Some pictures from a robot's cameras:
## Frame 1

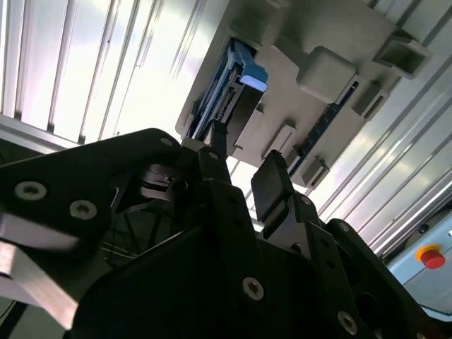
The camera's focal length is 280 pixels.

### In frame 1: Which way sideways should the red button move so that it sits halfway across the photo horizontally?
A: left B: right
A

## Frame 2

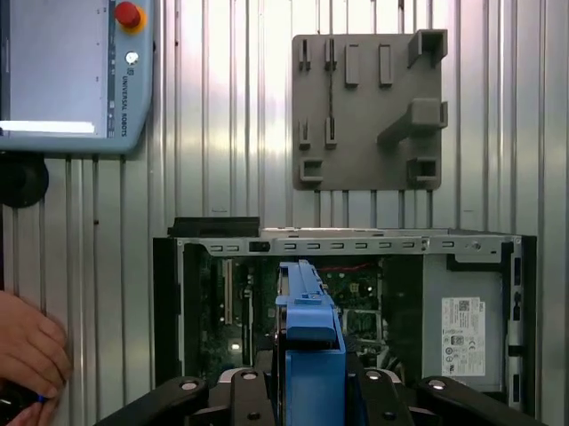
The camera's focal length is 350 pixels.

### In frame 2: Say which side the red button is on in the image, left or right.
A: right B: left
B

